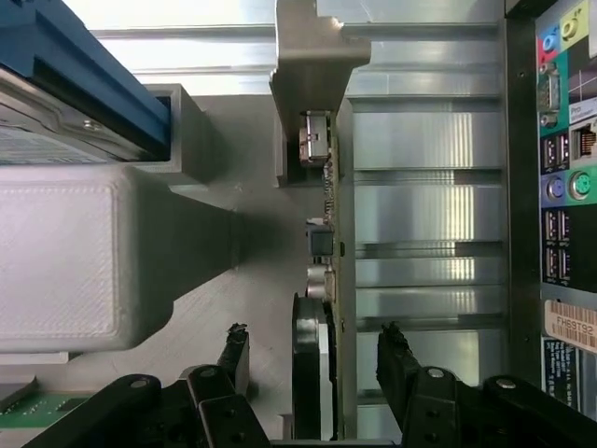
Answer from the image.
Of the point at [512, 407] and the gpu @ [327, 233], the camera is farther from the gpu @ [327, 233].
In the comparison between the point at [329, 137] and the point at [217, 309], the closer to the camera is the point at [329, 137].
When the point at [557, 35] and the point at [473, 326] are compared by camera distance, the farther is the point at [473, 326].
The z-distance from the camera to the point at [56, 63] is 3.3 inches.
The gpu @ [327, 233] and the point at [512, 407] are 2.6 inches apart.
